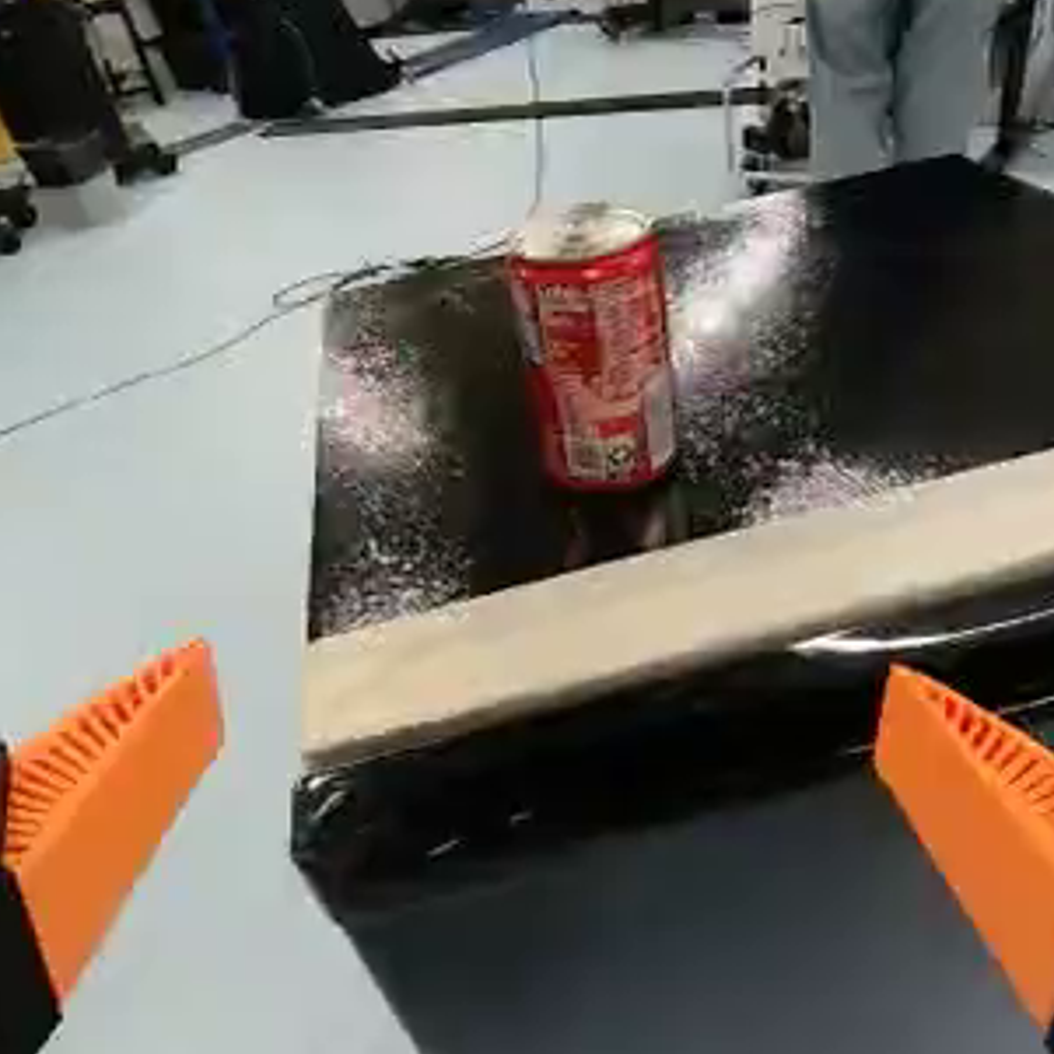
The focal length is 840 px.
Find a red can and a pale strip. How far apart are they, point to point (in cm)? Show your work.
Red can: pixel (583, 260), depth ≈ 30.1 cm
Pale strip: pixel (449, 670), depth ≈ 28.1 cm
Gap in the image plane ≈ 15.0 cm
Depth gap = 30.1 − 28.1 = 2.0 cm
Total distance = √(gap in the image plane² + depth gap²) = √(15.0² + 2.0²) = 15.1 cm
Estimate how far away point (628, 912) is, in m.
0.27
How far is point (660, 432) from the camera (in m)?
0.35
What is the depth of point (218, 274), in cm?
307.1
